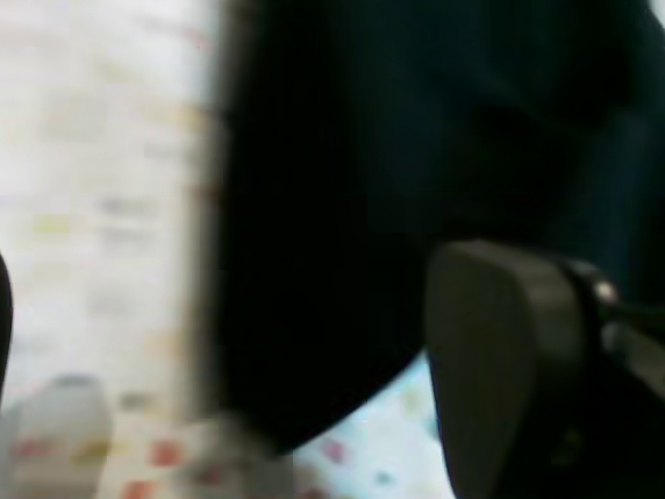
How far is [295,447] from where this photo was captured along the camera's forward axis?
0.690 feet

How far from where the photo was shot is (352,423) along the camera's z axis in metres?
0.230

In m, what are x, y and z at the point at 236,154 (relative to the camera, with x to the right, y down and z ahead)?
(-0.032, -0.031, 0.208)

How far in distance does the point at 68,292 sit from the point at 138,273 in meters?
0.023

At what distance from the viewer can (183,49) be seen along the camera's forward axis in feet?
0.647

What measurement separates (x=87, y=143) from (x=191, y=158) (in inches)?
1.34

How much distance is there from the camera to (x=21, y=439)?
15.2 centimetres

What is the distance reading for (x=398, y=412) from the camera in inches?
9.75

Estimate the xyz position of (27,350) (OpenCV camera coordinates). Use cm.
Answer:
(-8.0, 2.6, 15.4)

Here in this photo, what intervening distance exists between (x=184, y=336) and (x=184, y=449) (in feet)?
0.114

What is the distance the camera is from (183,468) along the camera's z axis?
18.3 centimetres

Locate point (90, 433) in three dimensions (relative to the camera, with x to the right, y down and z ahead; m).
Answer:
(-0.068, 0.051, 0.165)

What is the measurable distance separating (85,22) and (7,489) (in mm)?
129

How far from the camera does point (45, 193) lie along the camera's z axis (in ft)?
0.534

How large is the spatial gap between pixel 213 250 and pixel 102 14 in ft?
0.245

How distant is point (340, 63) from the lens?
22.5 centimetres

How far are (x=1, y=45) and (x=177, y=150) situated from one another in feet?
0.184

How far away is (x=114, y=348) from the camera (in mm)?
173
